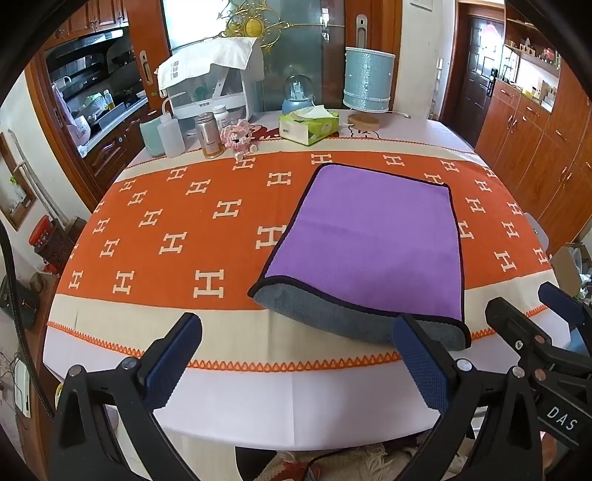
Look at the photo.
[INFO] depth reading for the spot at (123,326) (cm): 26.0
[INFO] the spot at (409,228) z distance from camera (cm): 33.8
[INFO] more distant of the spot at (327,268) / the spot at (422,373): spot at (327,268)
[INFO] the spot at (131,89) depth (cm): 125.8
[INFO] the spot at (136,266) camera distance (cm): 32.3
